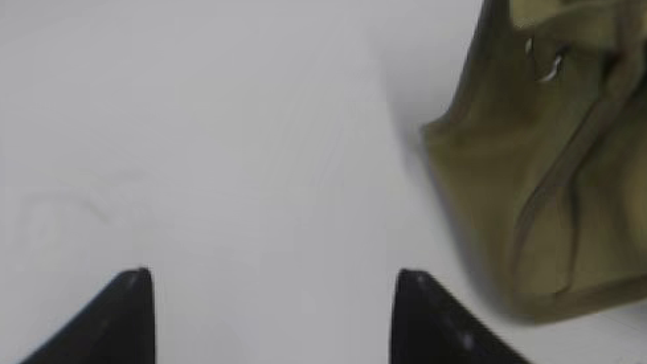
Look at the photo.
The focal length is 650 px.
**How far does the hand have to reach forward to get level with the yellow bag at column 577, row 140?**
186 mm

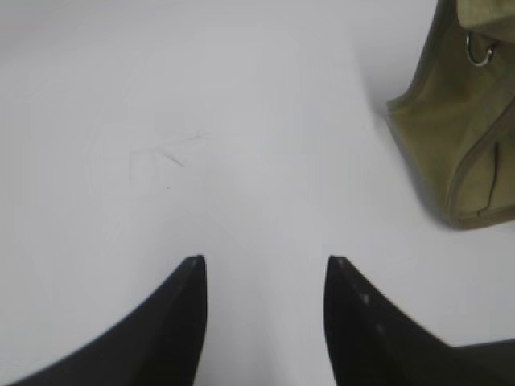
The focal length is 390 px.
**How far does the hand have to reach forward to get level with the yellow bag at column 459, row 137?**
235 mm

